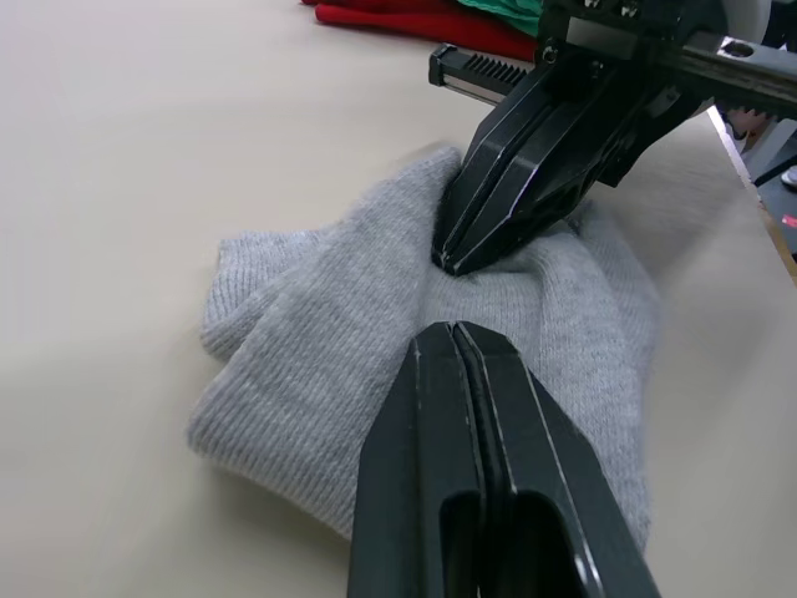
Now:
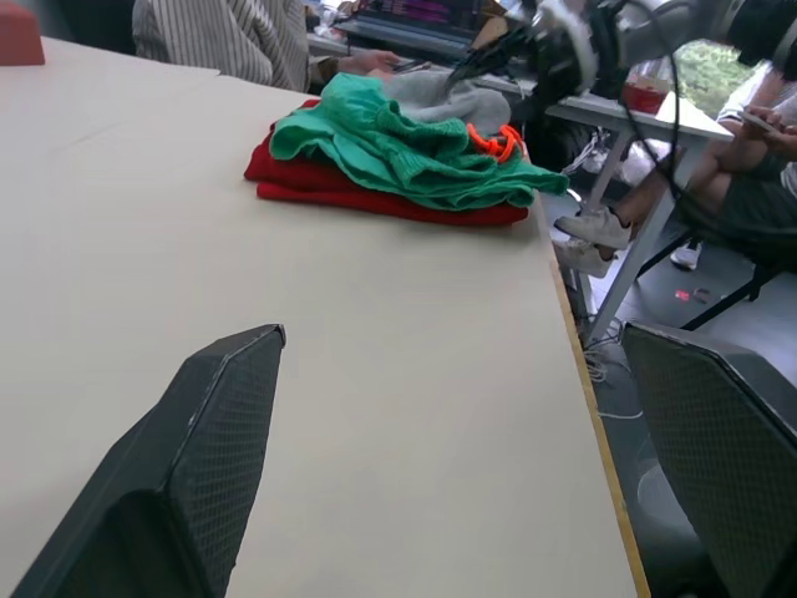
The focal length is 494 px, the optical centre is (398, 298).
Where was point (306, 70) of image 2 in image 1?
out of view
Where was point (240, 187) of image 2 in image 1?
[294, 10]
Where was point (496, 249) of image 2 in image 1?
hidden
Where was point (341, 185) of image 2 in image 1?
[425, 3]
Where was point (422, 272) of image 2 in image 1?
hidden
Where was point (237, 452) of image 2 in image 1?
on the gripper
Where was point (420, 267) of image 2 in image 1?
hidden
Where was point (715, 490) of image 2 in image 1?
on the gripper
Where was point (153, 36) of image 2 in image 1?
out of view
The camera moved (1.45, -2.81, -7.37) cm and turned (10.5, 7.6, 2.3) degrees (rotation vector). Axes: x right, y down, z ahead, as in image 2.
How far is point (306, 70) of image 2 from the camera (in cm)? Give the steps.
In image 1: out of view, so can't triangulate
Depth ≈ 103.4 cm
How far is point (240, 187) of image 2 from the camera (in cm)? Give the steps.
In image 1: (294, 10)
Lens distortion: small
Corrected for the turn = (294, 10) rotated by (-10.5, -7.6, -2.3) degrees = (226, 118)
Parallax in y = 118 − 187 = -69 px
Pixels from centre = 118 − 298 = -180 px
Depth = (focal length × move down − pixels from centre × move ahead) ÷ parallax = (494 × (-2.81) − (-180) × (-7.37)) ÷ (-69) = (-1388.14 − 1326.6) ÷ (-69) = -2714.74 ÷ (-69) = 39.3 cm
